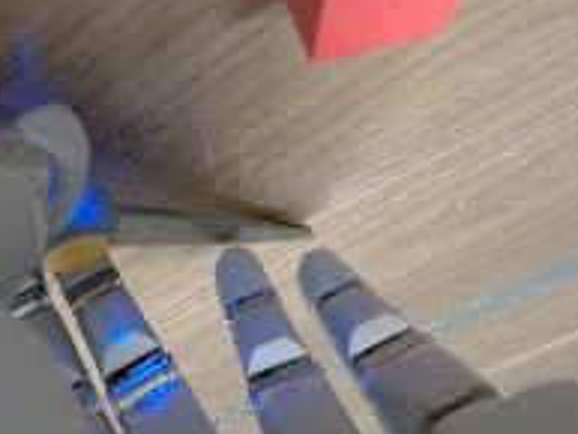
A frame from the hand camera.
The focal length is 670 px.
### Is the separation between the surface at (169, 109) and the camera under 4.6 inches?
No.

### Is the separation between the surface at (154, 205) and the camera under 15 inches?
Yes.

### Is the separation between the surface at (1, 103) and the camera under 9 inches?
Yes.

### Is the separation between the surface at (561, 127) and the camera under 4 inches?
No.

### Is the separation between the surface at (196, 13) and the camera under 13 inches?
Yes.

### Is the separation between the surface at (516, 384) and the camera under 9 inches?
No.

